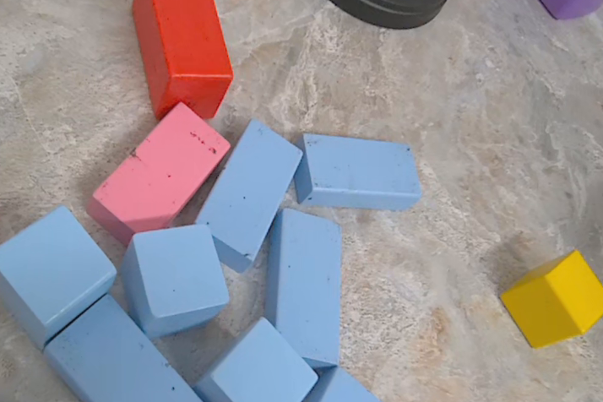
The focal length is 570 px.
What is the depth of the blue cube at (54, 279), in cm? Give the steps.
True size ≈ 3.1 cm
Opposite edges: (17, 233), (81, 313)
Size in pixels = sqrt((81 - 17)^2 + (313 - 233)^2) = 102 px
Distance from the camera = focal length * true size / size in pixels = 570 * 3.1 / 102 = 17.3 cm
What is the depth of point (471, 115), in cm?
31.7
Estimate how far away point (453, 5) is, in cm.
34.7
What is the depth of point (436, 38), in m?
0.330
